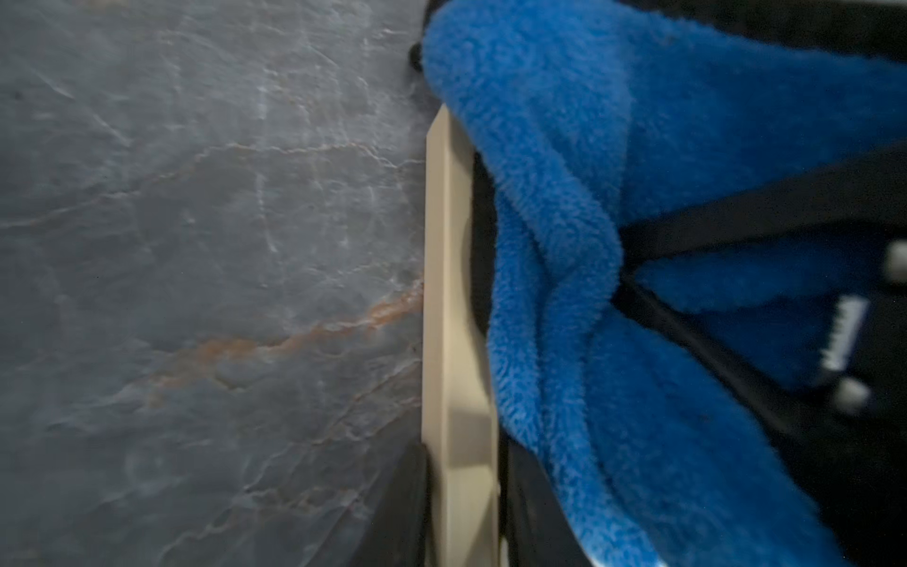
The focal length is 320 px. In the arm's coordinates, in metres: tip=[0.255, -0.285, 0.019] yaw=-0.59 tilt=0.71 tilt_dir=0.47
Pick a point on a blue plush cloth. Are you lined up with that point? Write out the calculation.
Blue plush cloth: pixel (628, 115)
Spot straight below the gripper: (455, 459)
Error right in the image ≈ 0.033 m
Error up in the image ≈ 0.089 m
Image right, in the arm's axes = (cos(yaw), sin(yaw)) = (cos(-0.59), sin(-0.59)) = (0.831, -0.556)
Image up, in the arm's axes = (-sin(yaw), cos(yaw)) = (0.556, 0.831)
Move = error right × image right + error up × image up = 0.033 × (0.831, -0.556) + 0.089 × (0.556, 0.831) = (0.077, 0.056) m
Target = tip + move = (0.255, -0.285) + (0.077, 0.056) = (0.332, -0.229) m
Length of the move = √(0.077² + 0.056²) = 0.095 m
Lined up (within 0.02 m)? 0.095 ≥ 0.02, so no
